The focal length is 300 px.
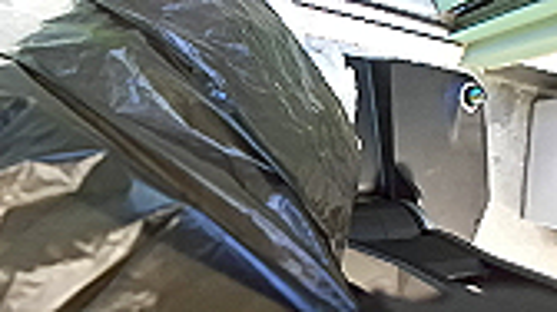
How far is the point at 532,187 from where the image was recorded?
109.0cm

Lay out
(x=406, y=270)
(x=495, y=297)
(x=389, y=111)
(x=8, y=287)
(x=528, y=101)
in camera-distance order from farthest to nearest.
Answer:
(x=528, y=101), (x=389, y=111), (x=406, y=270), (x=495, y=297), (x=8, y=287)

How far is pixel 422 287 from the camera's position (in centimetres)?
26.5

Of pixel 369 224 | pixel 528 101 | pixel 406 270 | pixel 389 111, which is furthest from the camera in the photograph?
pixel 528 101

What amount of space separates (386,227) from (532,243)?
1064mm

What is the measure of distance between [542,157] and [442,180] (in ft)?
2.725

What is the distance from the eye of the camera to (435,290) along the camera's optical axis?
25.8 centimetres

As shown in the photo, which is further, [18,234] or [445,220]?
[445,220]

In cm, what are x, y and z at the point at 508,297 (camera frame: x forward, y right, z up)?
(25.1, 19.3, -11.9)

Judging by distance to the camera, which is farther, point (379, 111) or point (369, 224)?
point (379, 111)

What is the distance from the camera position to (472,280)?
0.957 ft

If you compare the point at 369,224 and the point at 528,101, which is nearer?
the point at 369,224

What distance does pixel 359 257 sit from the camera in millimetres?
326

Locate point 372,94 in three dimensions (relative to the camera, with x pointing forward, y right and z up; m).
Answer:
(0.541, 0.170, 0.110)

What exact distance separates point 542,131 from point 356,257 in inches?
44.98

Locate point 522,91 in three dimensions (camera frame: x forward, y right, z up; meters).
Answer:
(1.053, 0.857, 0.226)

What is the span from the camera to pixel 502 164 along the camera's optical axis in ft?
3.351

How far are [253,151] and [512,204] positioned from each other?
1.236m

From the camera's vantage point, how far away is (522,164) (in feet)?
3.485

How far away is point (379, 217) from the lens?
0.409 m

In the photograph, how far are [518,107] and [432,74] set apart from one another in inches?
29.62

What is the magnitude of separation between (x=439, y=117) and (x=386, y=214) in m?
0.242

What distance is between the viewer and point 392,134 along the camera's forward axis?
51.2 cm
